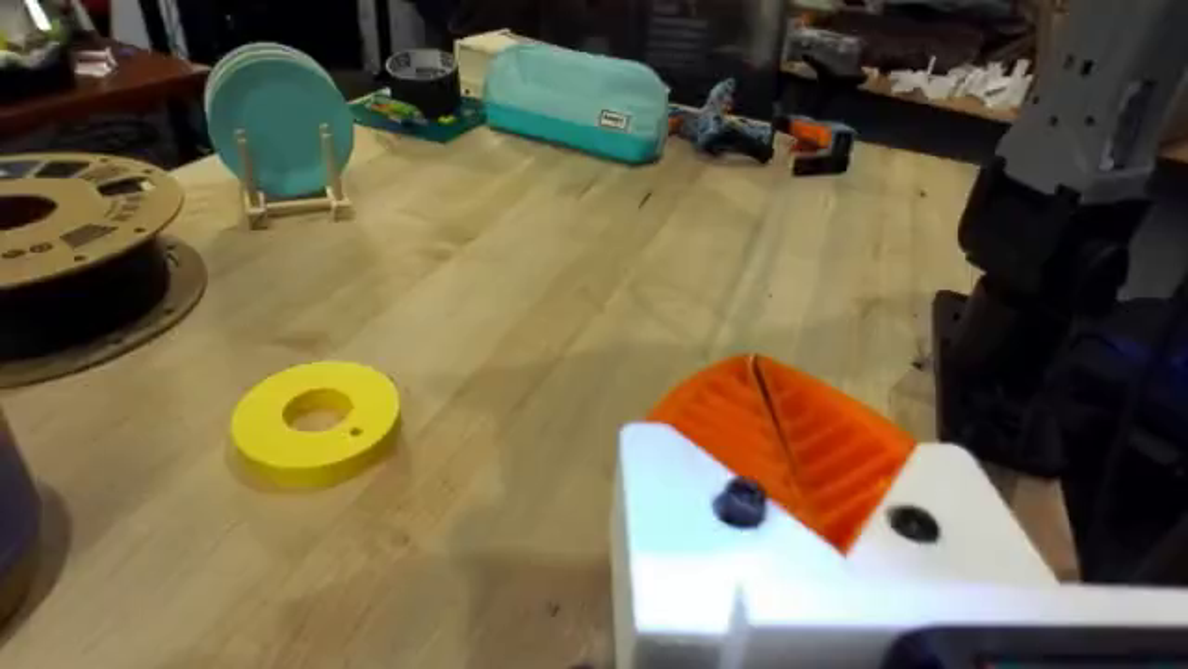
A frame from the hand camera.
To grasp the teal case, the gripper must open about 10.8 centimetres.
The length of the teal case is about 22.5 centimetres.
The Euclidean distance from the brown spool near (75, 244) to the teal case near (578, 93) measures 51.7 centimetres.
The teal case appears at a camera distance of 76.6 centimetres.
